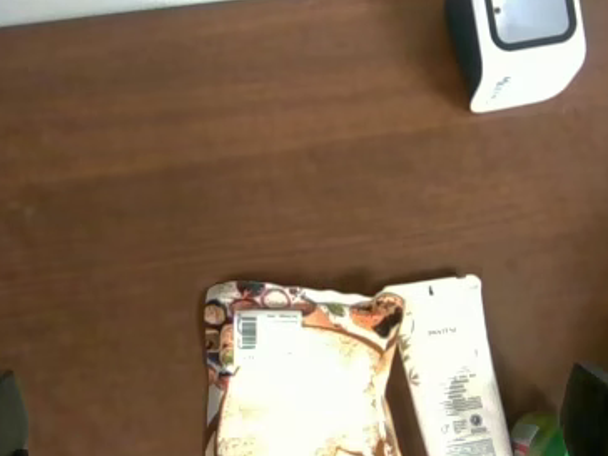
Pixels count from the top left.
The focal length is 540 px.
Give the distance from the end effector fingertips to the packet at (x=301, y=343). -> 306mm
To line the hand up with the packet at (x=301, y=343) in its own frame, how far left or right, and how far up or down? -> right by 2mm, down by 191mm
